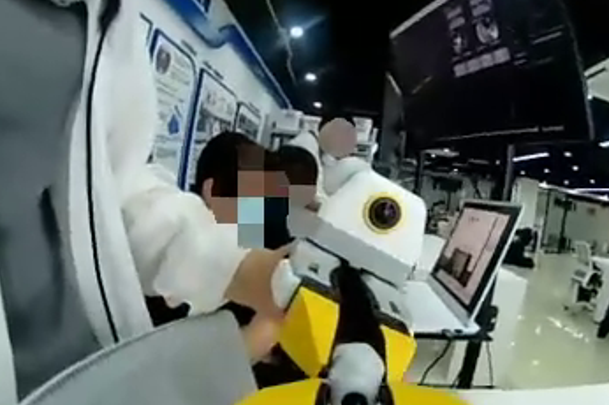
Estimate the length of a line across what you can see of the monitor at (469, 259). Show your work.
Real size ≈ 22.4 cm
Edge pixels: (451, 298), (496, 203)
Size in pixels = √((496 - 451)² + (298 - 203)²) = 105 px
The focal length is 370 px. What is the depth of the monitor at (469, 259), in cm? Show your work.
Distance = focal length · real size / size in pixels = 370 · 22.4 / 105 = 78.9 cm
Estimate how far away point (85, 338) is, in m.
0.222
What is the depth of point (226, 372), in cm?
36.1
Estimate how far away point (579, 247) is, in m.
4.108
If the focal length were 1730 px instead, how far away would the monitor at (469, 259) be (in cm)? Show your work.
Distance = focal length · real size / size in pixels = 1730 · 22.4 / 105 = 369.1 cm
